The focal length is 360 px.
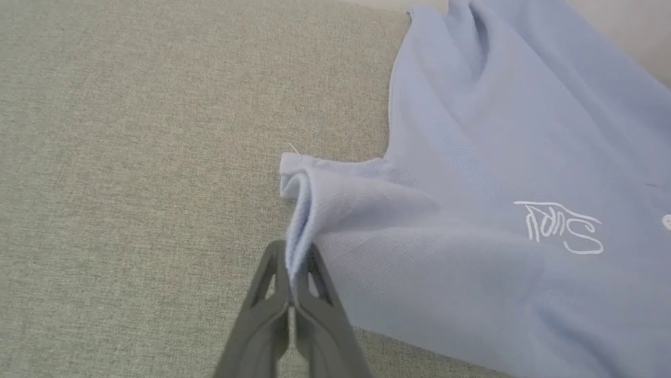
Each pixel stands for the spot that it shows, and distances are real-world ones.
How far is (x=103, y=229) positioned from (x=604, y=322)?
0.248 metres

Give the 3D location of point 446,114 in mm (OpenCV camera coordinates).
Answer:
(72, -49, 245)

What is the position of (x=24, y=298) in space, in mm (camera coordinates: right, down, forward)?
(-144, 51, 151)

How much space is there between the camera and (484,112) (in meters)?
0.262

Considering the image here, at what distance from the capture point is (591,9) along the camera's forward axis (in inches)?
19.78

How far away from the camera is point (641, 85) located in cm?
29.7

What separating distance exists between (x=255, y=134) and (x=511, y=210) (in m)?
0.160

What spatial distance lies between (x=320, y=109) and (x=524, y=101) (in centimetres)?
15.3

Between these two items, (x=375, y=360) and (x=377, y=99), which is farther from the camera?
(x=377, y=99)

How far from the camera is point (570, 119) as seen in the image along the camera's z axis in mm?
275

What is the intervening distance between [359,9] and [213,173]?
0.243 meters

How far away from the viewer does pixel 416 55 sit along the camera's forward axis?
0.955 ft

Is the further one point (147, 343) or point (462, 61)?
point (462, 61)

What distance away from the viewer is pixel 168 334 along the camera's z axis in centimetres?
15.6

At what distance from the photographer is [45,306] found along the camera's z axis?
15.1cm

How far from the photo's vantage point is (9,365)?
138mm

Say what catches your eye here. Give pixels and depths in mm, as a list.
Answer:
- cushion (22, 201): 172 mm

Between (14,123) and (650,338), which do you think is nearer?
(650,338)
